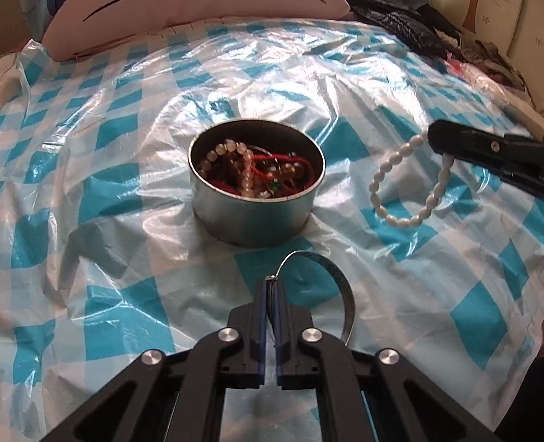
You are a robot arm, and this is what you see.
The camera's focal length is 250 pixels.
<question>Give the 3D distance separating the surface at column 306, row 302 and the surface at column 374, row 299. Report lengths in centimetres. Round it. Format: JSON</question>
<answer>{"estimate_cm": 4}</answer>
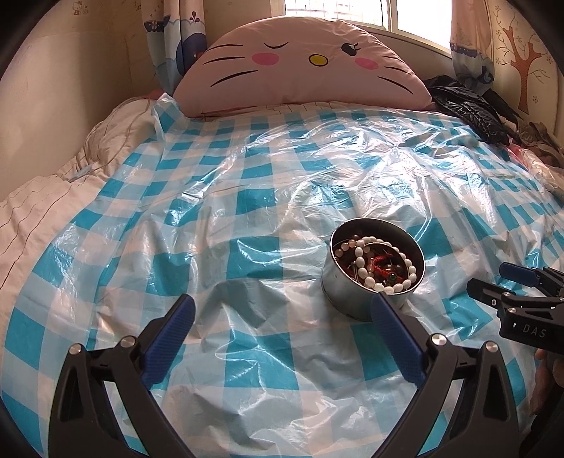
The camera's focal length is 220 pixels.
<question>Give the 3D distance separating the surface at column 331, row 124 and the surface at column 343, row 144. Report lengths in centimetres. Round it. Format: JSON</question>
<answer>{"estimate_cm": 16}</answer>
